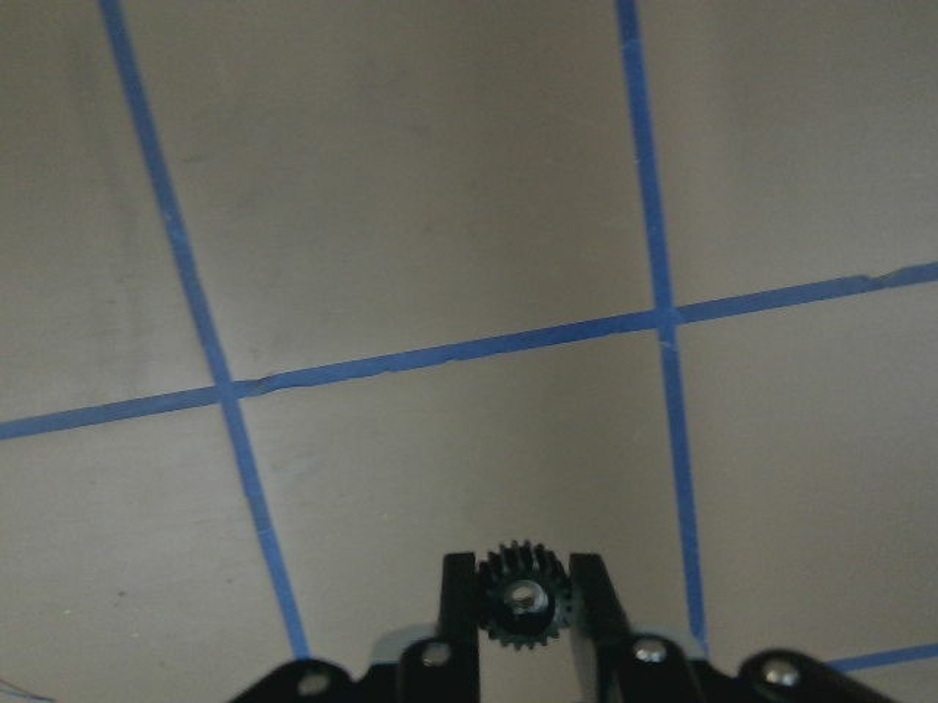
| range to the gear at pixel [522, 579] | 143 mm |
| the gear at pixel [522, 579] width (real) | 18 mm |
